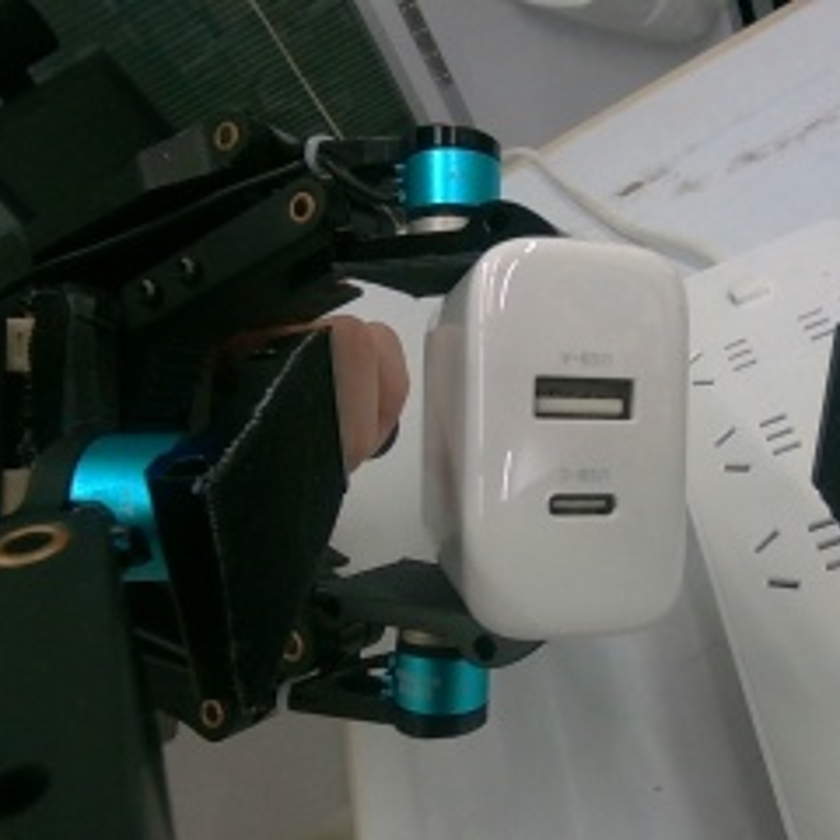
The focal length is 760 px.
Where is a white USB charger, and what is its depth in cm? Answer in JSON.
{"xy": [561, 435], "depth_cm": 8.3}
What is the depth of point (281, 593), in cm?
8.5
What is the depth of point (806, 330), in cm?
24.1
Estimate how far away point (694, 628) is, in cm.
21.4
